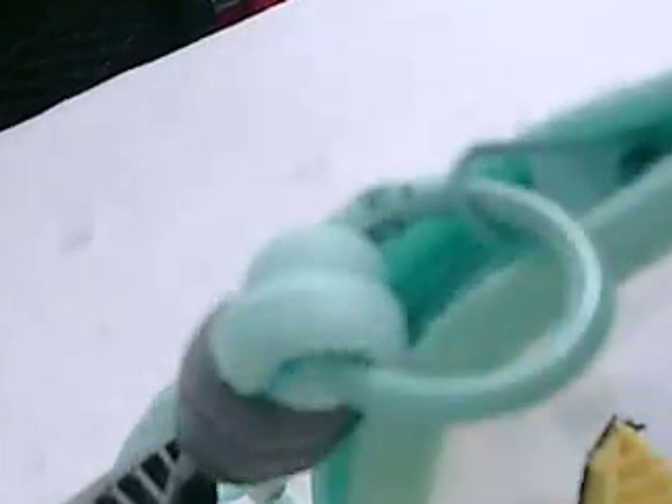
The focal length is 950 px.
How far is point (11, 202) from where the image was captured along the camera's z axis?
1.396 feet

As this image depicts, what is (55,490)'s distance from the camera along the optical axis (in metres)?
0.305

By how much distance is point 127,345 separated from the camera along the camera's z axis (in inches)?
13.70

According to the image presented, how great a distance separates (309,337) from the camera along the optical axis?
101mm
